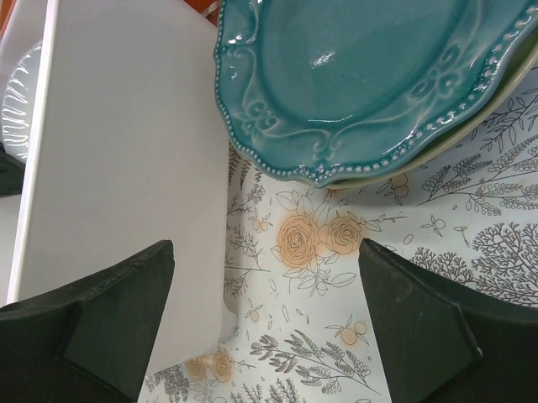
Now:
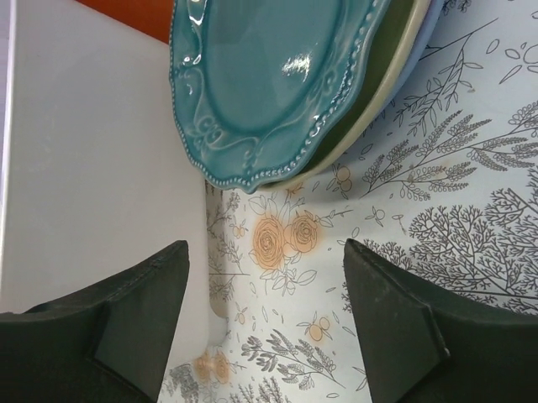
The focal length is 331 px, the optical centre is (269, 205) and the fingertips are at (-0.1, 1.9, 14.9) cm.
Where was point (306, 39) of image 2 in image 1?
[408, 37]
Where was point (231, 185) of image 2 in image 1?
[294, 177]
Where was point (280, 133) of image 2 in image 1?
[365, 129]
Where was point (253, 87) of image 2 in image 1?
[326, 78]
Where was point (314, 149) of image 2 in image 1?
[419, 150]
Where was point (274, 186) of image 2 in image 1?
[335, 184]
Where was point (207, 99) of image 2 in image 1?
[259, 83]
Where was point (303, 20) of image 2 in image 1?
[406, 17]
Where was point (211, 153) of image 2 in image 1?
[265, 140]
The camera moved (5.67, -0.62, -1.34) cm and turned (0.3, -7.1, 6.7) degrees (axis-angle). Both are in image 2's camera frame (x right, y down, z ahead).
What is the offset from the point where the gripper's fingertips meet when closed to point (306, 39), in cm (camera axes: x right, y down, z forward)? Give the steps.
Match in image 1: (408, 37)
Lens distortion: small
Corrected for the turn = (408, 37) rotated by (-0.3, 7.1, -6.7) degrees = (436, 11)
Shift in x = 436 - 306 = 130 px
Pixels from centre = 436 - 269 = 167 px
Depth = (focal length × move right - pixels from centre × move ahead) / shift = (331 × 5.67 - 167 × (-1.34)) / 130 = (1876.77 - (-223.78)) / 130 = 2100.55 / 130 = 16.2 cm
Right of the camera = (x - centre x) × depth / focal length = (306 - 269) × 16.2 / 331 = 1.8 cm
Down from the camera = (y - centre y) × depth / focal length = (39 - 205) × 16.2 / 331 = -8.1 cm
From the fingertips = (right, down, depth) - fingertips = (1.8, -8.1, 16.2) - (-0.1, 1.9, 14.9) = (1.9, -10.0, 1.3) cm
Would closing now pinch that exact spot? no
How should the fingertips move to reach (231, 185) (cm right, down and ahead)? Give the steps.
Match in image 1: (294, 177)
Lens distortion: small
Corrected for the turn = (294, 177) rotated by (-0.3, 7.1, -6.7) degrees = (332, 173)
Shift in x = 332 - 231 = 101 px
Pixels from centre = 332 - 269 = 63 px
Depth = (focal length × move right - pixels from centre × move ahead) / shift = (331 × 5.67 - 63 × (-1.34)) / 101 = (1876.77 - (-84.42)) / 101 = 1961.19 / 101 = 19.4 cm
Right of the camera = (x - centre x) × depth / focal length = (231 - 269) × 19.4 / 331 = -2.2 cm
Down from the camera = (y - centre y) × depth / focal length = (185 - 205) × 19.4 / 331 = -1.2 cm
From the fingertips = (right, down, depth) - fingertips = (-2.2, -1.2, 19.4) - (-0.1, 1.9, 14.9) = (-2.1, -3.1, 4.5) cm
Would closing now pinch that exact spot? no
